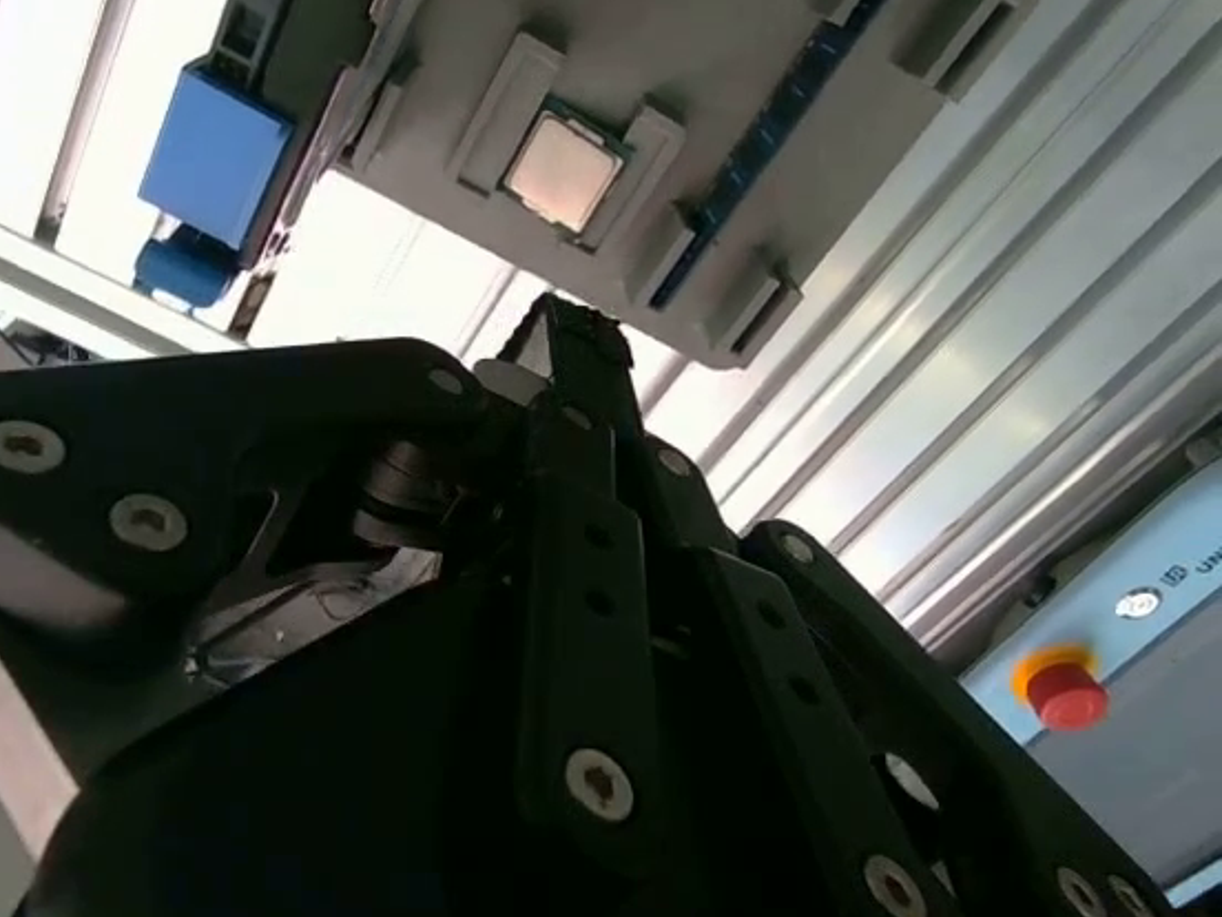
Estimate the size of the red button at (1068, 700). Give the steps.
Actual size ≈ 2.9 cm
Opposite edges: (1068, 663), (1068, 729)
Size in the image = 729 − 663 = 66 px
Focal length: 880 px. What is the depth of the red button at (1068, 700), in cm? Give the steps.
Depth = focal length × actual size ÷ size in the image = 880 × 2.9 ÷ 66 = 38.7 cm
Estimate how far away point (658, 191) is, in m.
0.310
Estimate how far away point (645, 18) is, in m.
0.281
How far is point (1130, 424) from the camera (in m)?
0.368
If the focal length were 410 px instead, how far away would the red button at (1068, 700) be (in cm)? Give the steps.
Depth = focal length × actual size ÷ size in the image = 410 × 2.9 ÷ 66 = 18.0 cm
